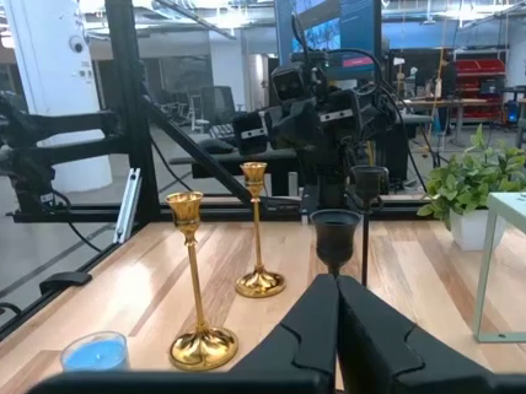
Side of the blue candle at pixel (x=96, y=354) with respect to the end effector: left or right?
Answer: Left, I think.
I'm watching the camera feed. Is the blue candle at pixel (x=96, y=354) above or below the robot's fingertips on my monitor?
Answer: In the photo, the blue candle at pixel (x=96, y=354) is below the robot's fingertips.
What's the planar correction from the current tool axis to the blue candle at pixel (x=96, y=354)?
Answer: Shift 18.2 cm left and 16.6 cm down.
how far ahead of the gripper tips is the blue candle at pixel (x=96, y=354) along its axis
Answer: 18.1 cm forward.
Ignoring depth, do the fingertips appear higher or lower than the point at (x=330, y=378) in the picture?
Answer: In the picture, the fingertips appear higher than the point at (x=330, y=378).
